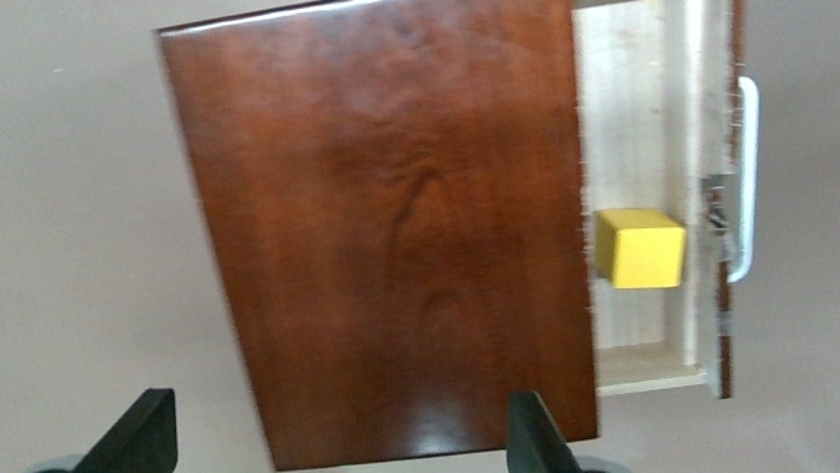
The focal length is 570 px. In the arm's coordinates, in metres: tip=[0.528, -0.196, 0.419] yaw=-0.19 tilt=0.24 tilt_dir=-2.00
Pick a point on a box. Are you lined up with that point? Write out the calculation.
Box: pixel (389, 214)
Spot straight below the gripper: (381, 179)
Gap right in the picture ≈ 0.005 m
Gap up in the picture ≈ -0.025 m
Picture right, in the arm's axes = (cos(yaw), sin(yaw)) = (cos(-0.19), sin(-0.19)) = (0.982, -0.189)
Picture up, in the arm's axes = (-sin(yaw), cos(yaw)) = (0.189, 0.982)
Move = gap right * picture right + gap up * picture up = 0.005 * (0.982, -0.189) + (-0.025) * (0.189, 0.982) = (0.000, -0.025) m
Target = tip + move = (0.528, -0.196) + (0.000, -0.025) = (0.528, -0.221) m
Distance to move = sqrt(0.000^2 + (-0.025)^2) = 0.025 m
Lined up (within 0.02 m)? 0.025 >= 0.02, so no
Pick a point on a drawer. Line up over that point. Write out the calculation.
Drawer: pixel (644, 82)
Spot straight below the gripper: (381, 179)
Gap right in the picture ≈ 0.199 m
Gap up in the picture ≈ 0.049 m
Picture right, in the arm's axes = (cos(yaw), sin(yaw)) = (cos(-0.19), sin(-0.19)) = (0.982, -0.189)
Picture up, in the arm's axes = (-sin(yaw), cos(yaw)) = (0.189, 0.982)
Move = gap right * picture right + gap up * picture up = 0.199 * (0.982, -0.189) + 0.049 * (0.189, 0.982) = (0.205, 0.011) m
Target = tip + move = (0.528, -0.196) + (0.205, 0.011) = (0.733, -0.185) m
Distance to move = sqrt(0.205^2 + 0.011^2) = 0.205 m
Lined up to begin with (within 0.02 m)? 0.205 >= 0.02, so no
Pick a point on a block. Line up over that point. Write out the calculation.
Block: pixel (641, 248)
Spot straight below the gripper: (381, 179)
Gap right in the picture ≈ 0.192 m
Gap up in the picture ≈ -0.067 m
Picture right, in the arm's axes = (cos(yaw), sin(yaw)) = (cos(-0.19), sin(-0.19)) = (0.982, -0.189)
Picture up, in the arm's axes = (-sin(yaw), cos(yaw)) = (0.189, 0.982)
Move = gap right * picture right + gap up * picture up = 0.192 * (0.982, -0.189) + (-0.067) * (0.189, 0.982) = (0.176, -0.102) m
Target = tip + move = (0.528, -0.196) + (0.176, -0.102) = (0.704, -0.298) m
Distance to move = sqrt(0.176^2 + (-0.102)^2) = 0.203 m
Lined up to begin with (within 0.02 m)? 0.203 >= 0.02, so no
